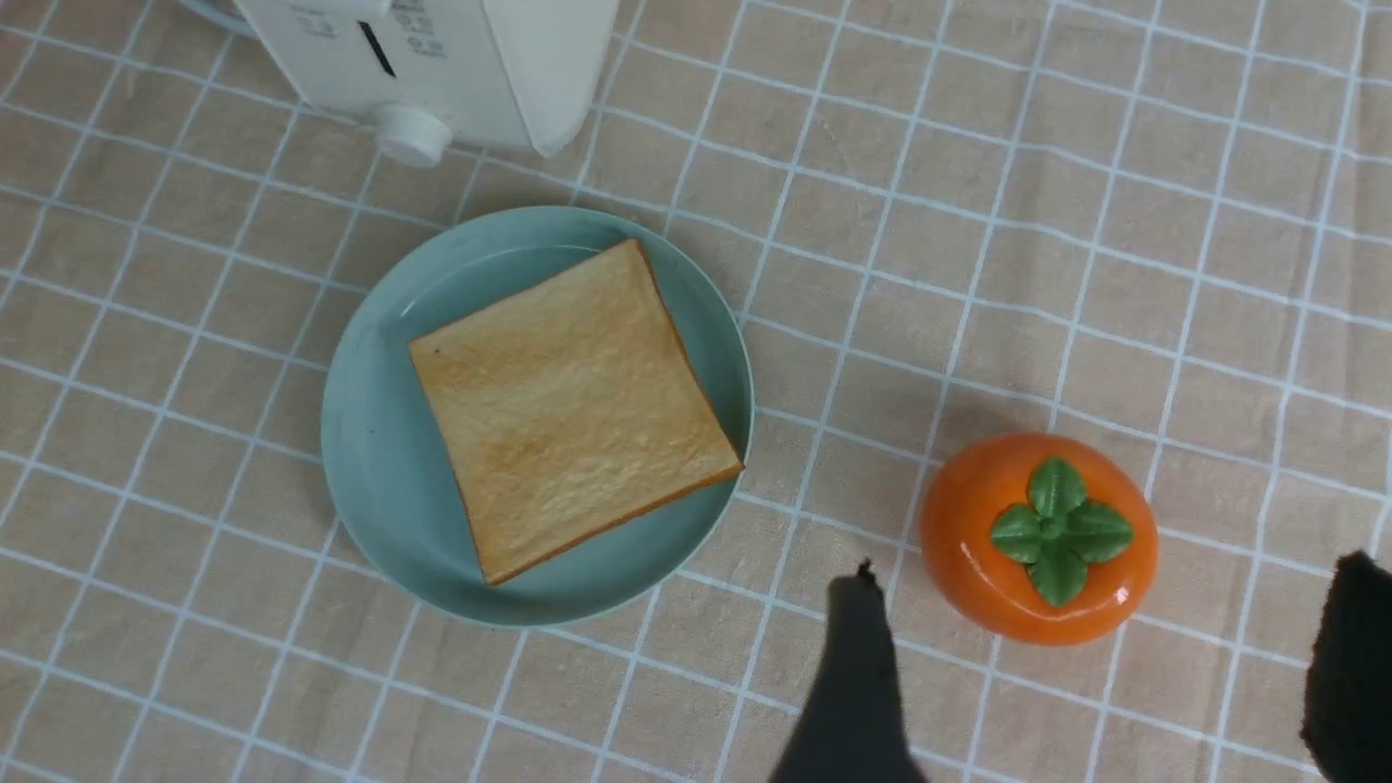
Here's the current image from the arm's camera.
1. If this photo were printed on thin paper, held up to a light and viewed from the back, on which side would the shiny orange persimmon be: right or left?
left
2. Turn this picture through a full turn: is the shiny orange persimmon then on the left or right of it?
right
